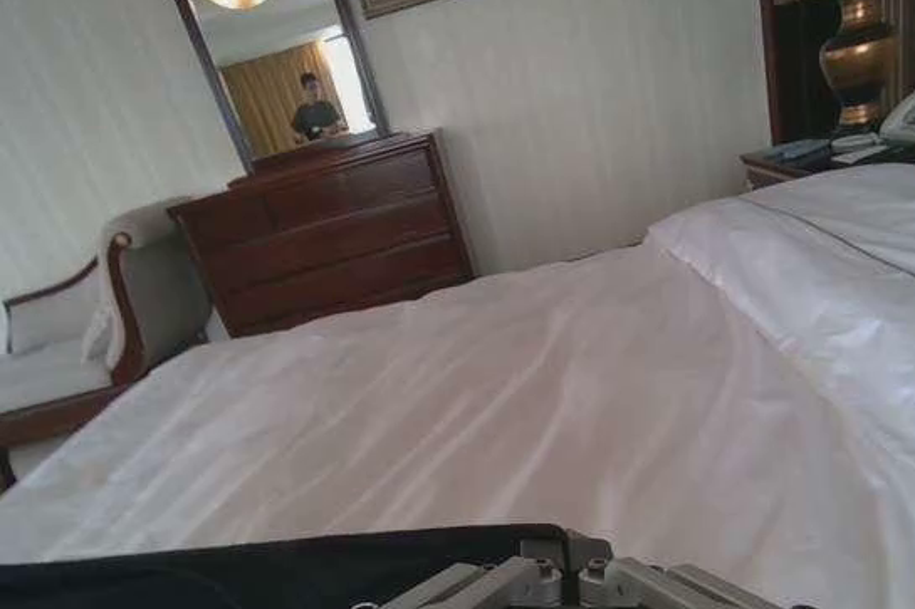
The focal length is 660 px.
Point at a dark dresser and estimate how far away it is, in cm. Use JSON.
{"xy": [341, 230], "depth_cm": 280.6}
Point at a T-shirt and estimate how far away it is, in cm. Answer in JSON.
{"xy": [319, 116], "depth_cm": 301.1}
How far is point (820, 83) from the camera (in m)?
2.88
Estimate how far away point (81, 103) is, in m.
2.93
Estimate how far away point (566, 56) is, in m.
3.00
